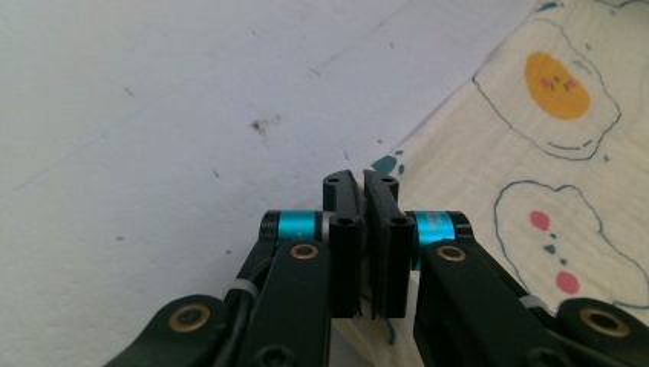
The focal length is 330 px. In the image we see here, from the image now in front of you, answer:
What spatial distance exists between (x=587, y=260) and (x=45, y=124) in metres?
0.223

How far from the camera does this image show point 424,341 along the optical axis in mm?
73

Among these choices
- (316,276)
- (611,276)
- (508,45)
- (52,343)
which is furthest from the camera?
(508,45)

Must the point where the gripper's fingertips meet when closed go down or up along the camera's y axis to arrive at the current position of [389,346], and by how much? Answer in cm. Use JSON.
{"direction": "down", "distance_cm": 3.6}

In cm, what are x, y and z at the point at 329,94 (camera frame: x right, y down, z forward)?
(0.2, -4.2, 15.7)

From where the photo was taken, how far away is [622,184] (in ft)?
0.492

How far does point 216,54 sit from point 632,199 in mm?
203

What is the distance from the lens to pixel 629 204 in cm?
14.5

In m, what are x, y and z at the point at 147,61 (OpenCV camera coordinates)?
(-0.083, -0.057, 0.154)

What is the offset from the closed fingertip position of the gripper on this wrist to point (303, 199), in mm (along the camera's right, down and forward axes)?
(-18, -1, 16)

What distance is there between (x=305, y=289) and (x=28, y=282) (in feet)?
0.336

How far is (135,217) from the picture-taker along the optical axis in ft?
0.389

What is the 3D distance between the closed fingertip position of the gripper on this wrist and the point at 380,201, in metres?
0.025

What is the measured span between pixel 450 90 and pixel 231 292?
0.146m

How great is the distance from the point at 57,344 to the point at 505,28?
10.00 inches

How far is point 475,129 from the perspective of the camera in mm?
156

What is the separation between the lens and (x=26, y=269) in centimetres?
10.7

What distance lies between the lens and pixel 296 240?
0.247 feet

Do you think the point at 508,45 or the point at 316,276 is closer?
the point at 316,276

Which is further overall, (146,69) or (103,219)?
(146,69)

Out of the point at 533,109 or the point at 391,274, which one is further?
the point at 533,109

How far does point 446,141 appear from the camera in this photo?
0.494 feet

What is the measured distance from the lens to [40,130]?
13.1cm

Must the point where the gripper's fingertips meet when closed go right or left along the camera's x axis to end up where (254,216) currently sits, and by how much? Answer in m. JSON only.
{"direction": "left", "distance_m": 0.036}

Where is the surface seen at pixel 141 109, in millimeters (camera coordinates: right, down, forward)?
(-78, -32, 141)

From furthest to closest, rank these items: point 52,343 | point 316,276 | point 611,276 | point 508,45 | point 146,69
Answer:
point 508,45 → point 146,69 → point 611,276 → point 52,343 → point 316,276

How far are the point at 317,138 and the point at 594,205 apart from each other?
124 millimetres
